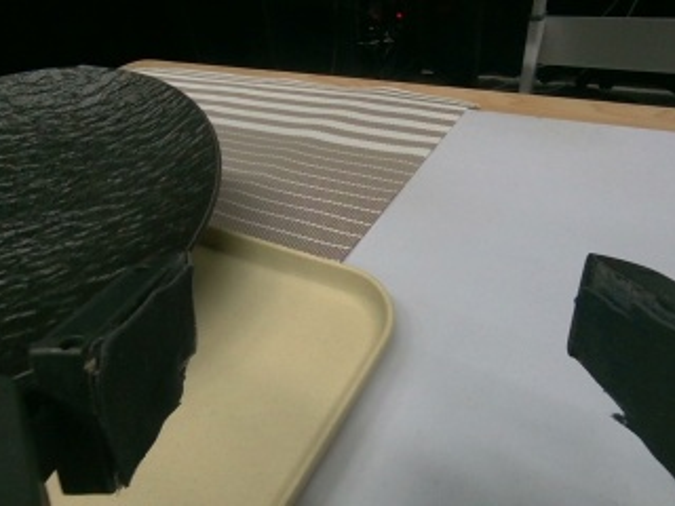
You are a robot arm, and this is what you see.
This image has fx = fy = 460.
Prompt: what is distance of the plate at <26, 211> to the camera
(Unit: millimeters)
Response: ~235 millimeters

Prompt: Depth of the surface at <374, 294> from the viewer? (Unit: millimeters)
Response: ~213 millimeters

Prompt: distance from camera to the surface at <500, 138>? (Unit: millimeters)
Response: ~343 millimeters

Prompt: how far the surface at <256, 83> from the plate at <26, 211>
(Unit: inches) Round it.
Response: ~12 inches

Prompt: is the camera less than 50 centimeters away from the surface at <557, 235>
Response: yes

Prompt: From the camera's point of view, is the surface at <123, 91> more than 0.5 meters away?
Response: no

